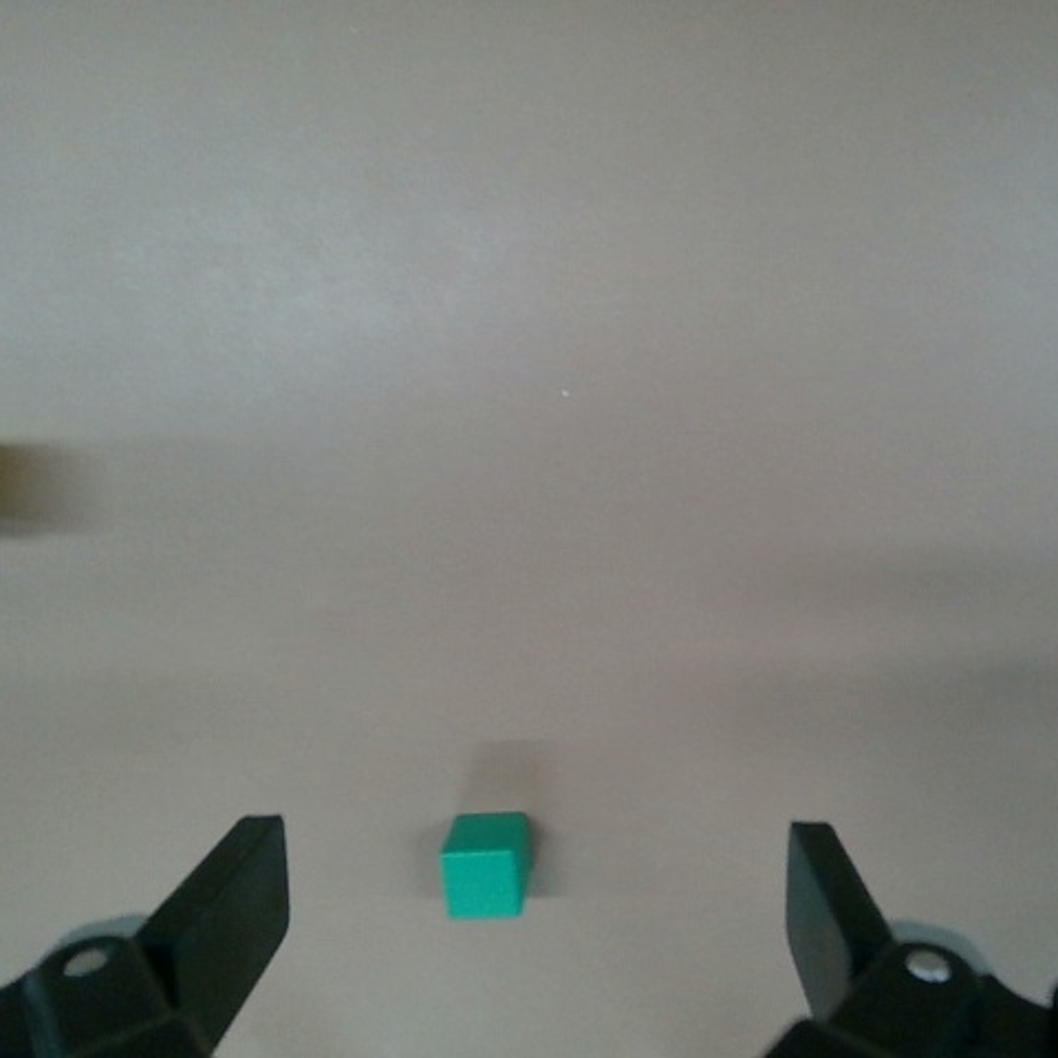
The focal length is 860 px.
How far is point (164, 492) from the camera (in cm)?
56.0
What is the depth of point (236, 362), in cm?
54.1
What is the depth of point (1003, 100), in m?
0.49
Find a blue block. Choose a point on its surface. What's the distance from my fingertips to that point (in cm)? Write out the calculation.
Where the fingertips would meet: pixel (546, 843), depth ≈ 16.4 cm
Blue block: pixel (488, 858), depth ≈ 53.7 cm
Ahead = object depth − fingertip depth = 53.7 − 16.4 = 37.3 cm
Right of the fingertips ≈ -6.2 cm
Down from the fingertips ≈ 14.6 cm
Straight-line distance = √(ahead² + right² + down²) = √(37.3² + (-6.2)² + 14.6²) = 40.5 cm
